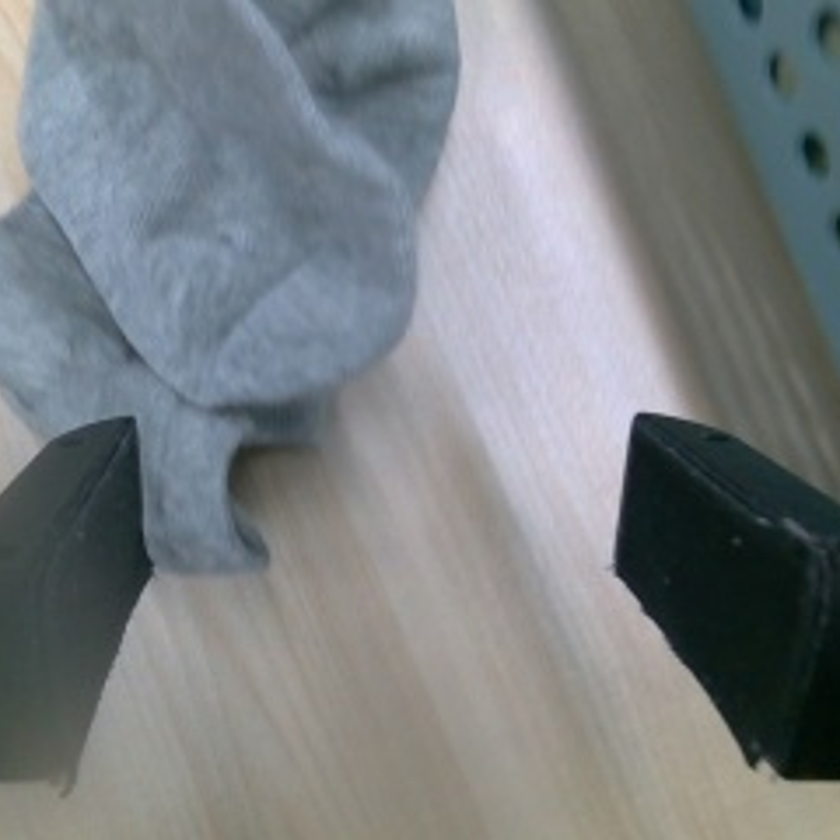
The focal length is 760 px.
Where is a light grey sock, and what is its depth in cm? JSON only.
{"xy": [236, 120], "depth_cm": 14.2}
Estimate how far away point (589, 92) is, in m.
0.158
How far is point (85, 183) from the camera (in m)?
0.151
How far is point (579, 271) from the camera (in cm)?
15.9
